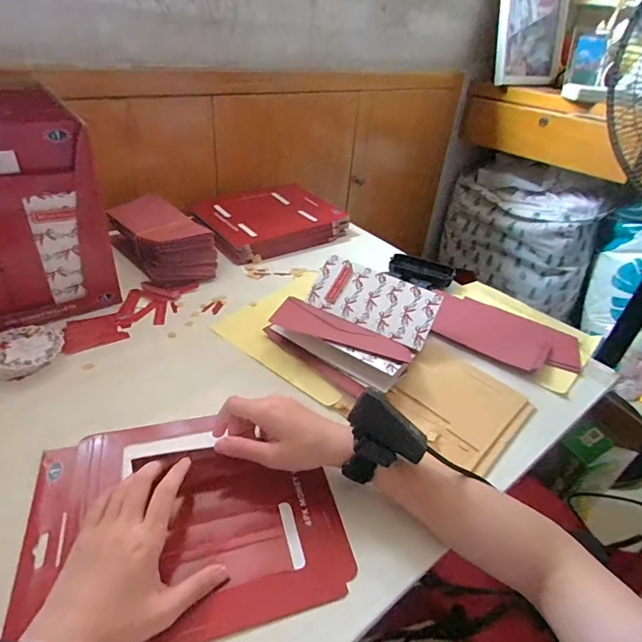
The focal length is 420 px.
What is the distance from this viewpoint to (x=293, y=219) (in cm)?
82.2

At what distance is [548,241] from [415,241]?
448mm

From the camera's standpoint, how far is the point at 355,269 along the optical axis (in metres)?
0.61

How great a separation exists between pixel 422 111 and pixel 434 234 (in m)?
0.43

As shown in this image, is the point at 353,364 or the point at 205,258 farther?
the point at 205,258

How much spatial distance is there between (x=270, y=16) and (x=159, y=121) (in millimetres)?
313

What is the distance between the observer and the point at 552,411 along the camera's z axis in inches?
20.28

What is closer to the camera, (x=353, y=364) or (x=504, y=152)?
(x=353, y=364)

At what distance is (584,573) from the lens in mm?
331

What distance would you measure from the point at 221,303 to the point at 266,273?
0.11 metres

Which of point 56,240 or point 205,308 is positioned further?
point 205,308

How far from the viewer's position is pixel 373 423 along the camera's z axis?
35.2 centimetres

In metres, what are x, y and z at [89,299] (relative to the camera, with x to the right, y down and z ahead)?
(-0.319, -0.029, 0.577)

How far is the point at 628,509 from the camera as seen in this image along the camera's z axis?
28.09 inches

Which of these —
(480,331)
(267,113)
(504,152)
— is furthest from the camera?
(504,152)

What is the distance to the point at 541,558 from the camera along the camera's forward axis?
340 mm

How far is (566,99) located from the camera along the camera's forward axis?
1.14 meters

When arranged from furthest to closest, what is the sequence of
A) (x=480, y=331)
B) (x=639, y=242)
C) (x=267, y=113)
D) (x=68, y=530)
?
1. (x=639, y=242)
2. (x=267, y=113)
3. (x=480, y=331)
4. (x=68, y=530)

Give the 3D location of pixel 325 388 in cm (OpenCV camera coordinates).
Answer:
(0.5, 8.1, 50.5)

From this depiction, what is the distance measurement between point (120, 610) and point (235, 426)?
169 millimetres

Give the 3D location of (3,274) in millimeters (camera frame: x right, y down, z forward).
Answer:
(-376, -55, 497)

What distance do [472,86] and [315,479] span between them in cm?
132.0

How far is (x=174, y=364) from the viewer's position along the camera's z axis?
1.735 feet
